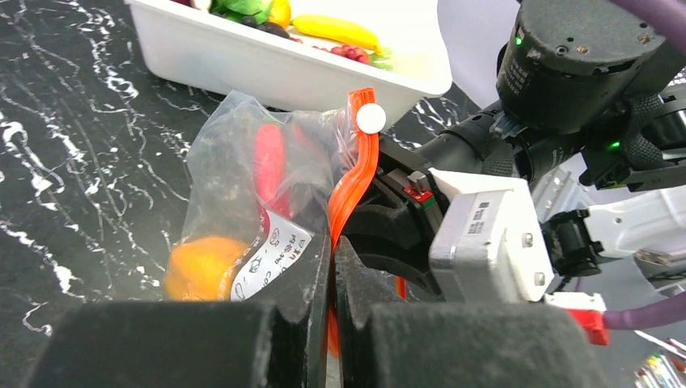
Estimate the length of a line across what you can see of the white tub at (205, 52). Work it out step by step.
Real span: about 40.9 cm
Edges: (146, 63), (449, 63)
Span in the image = 449 - 146 = 303 px
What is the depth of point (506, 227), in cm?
12.0
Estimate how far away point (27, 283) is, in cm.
33.3
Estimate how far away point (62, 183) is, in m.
0.381
